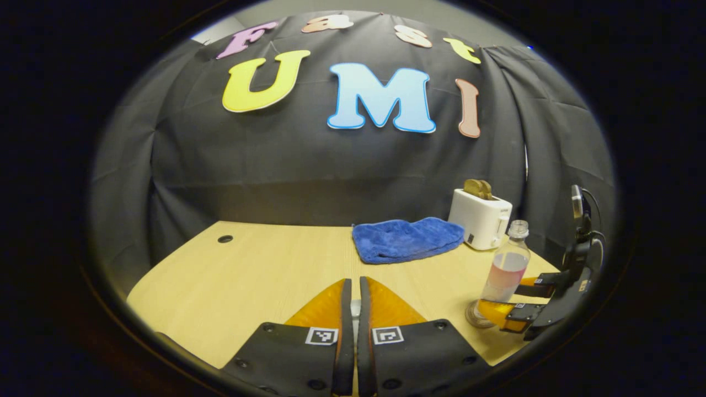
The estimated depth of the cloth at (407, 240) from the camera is 50 centimetres.
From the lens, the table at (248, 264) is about 39 centimetres away.
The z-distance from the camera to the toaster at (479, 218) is 43 centimetres.
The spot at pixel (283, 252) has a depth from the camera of 47 centimetres.
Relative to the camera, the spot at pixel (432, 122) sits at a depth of 53 centimetres.
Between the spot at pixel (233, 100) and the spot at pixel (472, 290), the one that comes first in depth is the spot at pixel (472, 290).
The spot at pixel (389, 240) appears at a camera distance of 50 centimetres.
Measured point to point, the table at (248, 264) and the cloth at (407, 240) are 46 centimetres apart.
